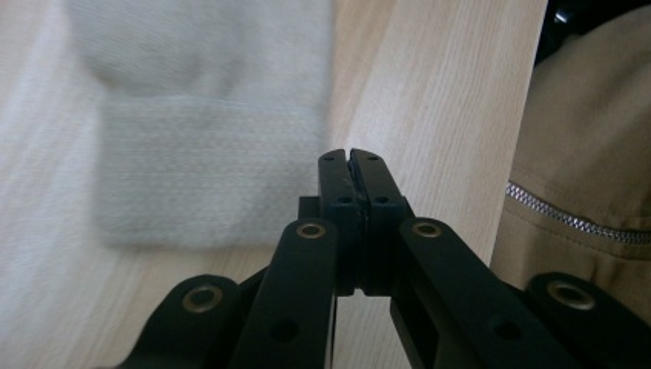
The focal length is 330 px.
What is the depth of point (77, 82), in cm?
12.0
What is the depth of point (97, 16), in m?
0.125
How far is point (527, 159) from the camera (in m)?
0.184
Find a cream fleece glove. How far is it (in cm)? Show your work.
Pixel: (211, 68)
Opposite edges: (102, 123), (324, 123)
Size in the image = 324 - 102 = 222 px
Real size ≈ 8.3 cm
Depth = focal length * real size / size in the image = 330 * 8.3 / 222 = 12.3 cm
